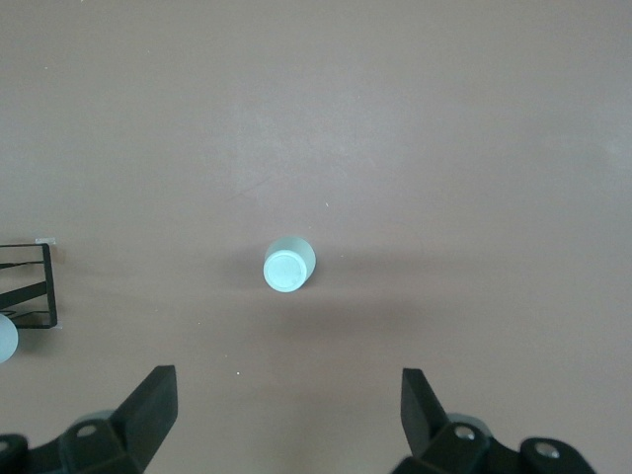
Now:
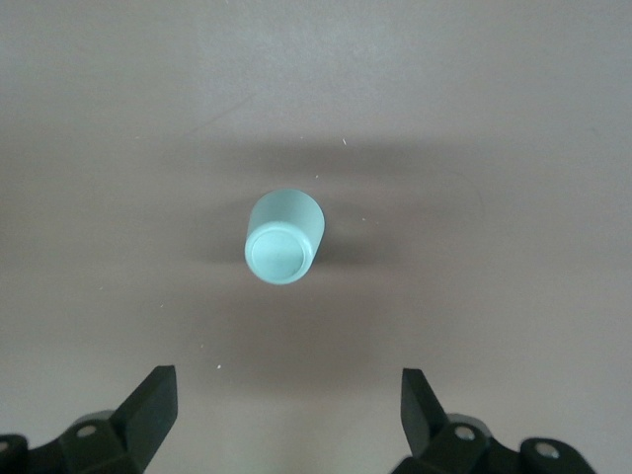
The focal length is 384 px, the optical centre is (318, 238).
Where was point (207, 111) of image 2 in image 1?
[240, 187]
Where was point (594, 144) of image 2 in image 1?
[488, 202]
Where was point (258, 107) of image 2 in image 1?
[272, 184]
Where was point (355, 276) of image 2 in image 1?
[338, 298]
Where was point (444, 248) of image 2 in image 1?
[399, 275]
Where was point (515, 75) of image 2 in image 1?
[431, 162]
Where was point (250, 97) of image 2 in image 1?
[267, 178]
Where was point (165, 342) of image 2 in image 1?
[199, 353]
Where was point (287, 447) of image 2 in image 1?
[290, 448]
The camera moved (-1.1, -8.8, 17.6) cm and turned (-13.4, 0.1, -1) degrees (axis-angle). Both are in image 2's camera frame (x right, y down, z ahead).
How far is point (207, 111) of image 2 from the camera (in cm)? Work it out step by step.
Match in image 1: (240, 187)
Lens distortion: small
Corrected for the turn = (240, 187) rotated by (13.4, -0.1, 1) degrees = (236, 89)
Parallax in x = 236 - 207 = 29 px
Pixels from centre = 236 - 318 = -82 px
Depth = (focal length * move right - pixels from centre * move ahead) / parallax = (384 * (-1.1) - (-82) * 17.6) / 29 = (-422.4 - (-1443.2)) / 29 = 1020.8 / 29 = 35.2 cm
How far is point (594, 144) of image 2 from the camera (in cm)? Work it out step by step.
Match in image 1: (488, 202)
Lens distortion: small
Corrected for the turn = (488, 202) rotated by (13.4, -0.1, 1) degrees = (497, 111)
Parallax in x = 497 - 594 = -97 px
Pixels from centre = 497 - 318 = 179 px
Depth = (focal length * move right - pixels from centre * move ahead) / parallax = (384 * (-1.1) - 179 * 17.6) / (-97) = (-422.4 - 3150.4) / (-97) = -3572.8 / (-97) = 36.8 cm
